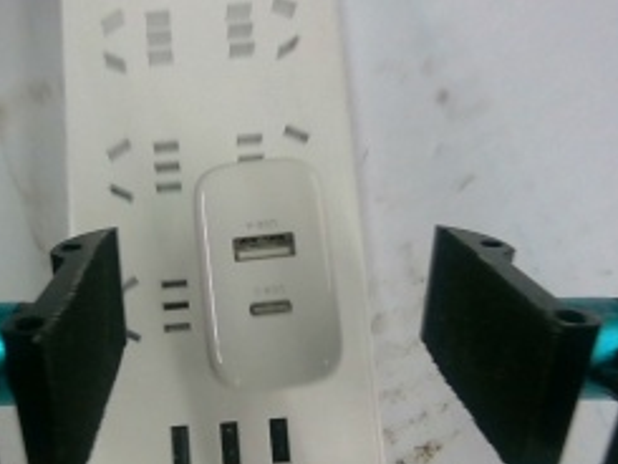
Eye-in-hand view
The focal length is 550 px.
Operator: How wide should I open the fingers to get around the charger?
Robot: 36 millimetres
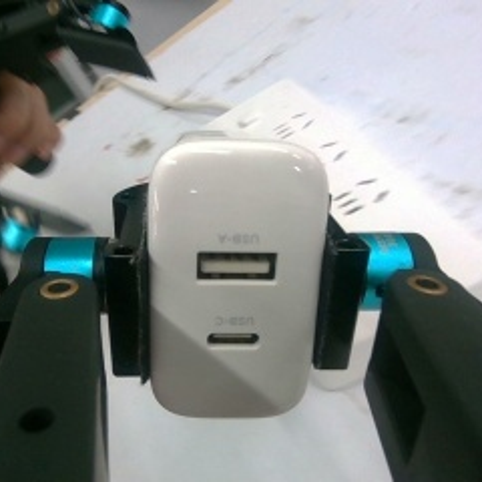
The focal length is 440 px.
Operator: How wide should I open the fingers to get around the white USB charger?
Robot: 34 millimetres
